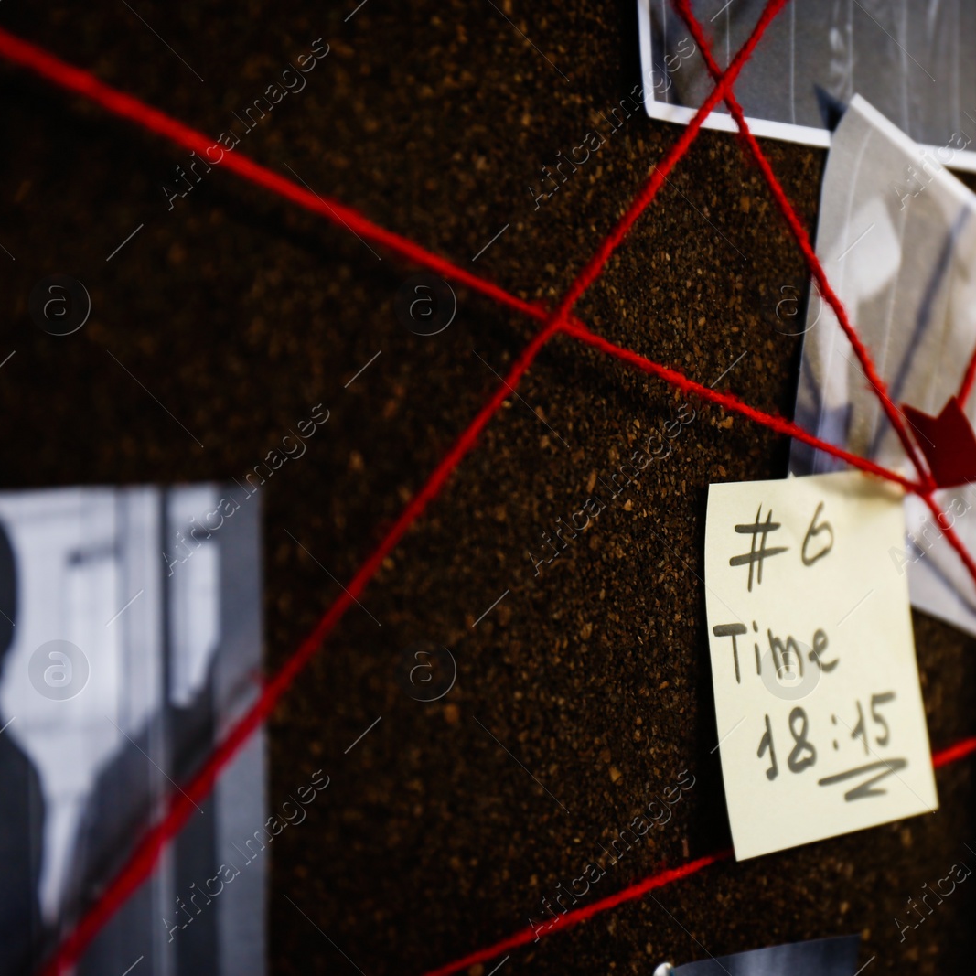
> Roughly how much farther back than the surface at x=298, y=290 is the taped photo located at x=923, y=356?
roughly 7.4 cm
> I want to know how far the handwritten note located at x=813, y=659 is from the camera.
roughly 25.1 cm
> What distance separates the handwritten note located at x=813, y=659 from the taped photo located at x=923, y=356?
roughly 7.5 cm
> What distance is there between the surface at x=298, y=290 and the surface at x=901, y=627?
roughly 14.9 cm
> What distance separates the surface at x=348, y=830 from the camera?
roughly 20.5 cm
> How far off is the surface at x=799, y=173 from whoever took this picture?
roughly 25.2 cm
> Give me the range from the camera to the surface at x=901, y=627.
roughly 26.7 cm
